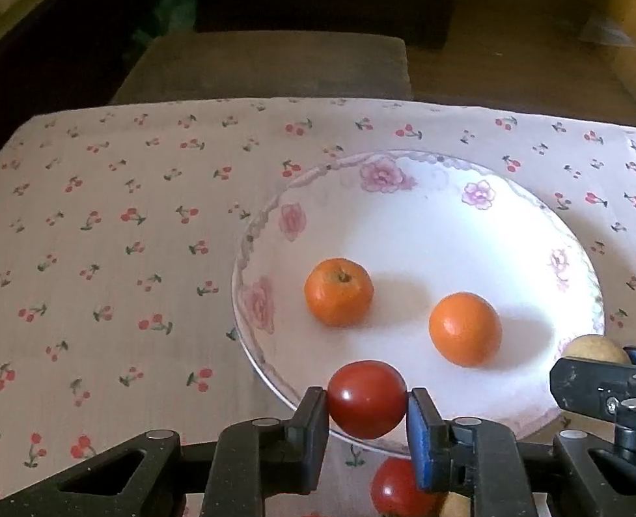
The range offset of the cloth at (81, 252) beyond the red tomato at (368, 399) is 13.8 centimetres.
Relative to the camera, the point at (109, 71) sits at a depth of 60.3 centimetres.
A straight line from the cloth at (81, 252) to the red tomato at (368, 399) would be 21.7 centimetres long.
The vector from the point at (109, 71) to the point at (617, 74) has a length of 111.8 centimetres.
